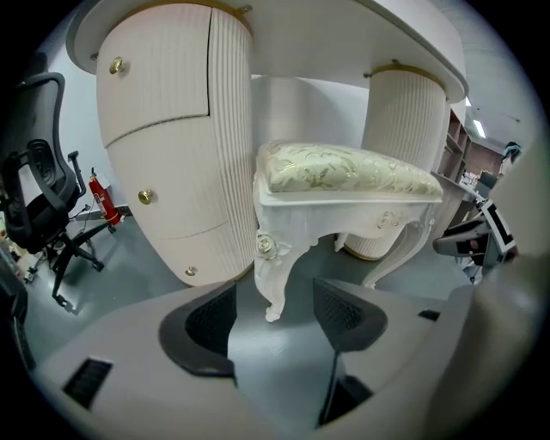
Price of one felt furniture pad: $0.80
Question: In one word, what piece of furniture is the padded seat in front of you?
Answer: Stool

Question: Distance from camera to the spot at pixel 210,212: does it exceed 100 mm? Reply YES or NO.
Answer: YES

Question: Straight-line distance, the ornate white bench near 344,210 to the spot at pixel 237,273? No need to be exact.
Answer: 397 mm

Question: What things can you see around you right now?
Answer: I can see a white vanity desk with drawers, an ornate white stool with a patterned cushion, a black office chair and a red fire extinguisher.

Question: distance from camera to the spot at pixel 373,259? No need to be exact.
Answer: 473 mm

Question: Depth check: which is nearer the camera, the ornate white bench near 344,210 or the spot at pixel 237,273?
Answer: the ornate white bench near 344,210

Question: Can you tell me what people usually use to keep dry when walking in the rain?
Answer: An umbrella or a raincoat

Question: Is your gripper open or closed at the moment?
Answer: My gripper is open.

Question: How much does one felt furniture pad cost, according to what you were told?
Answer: $0.80

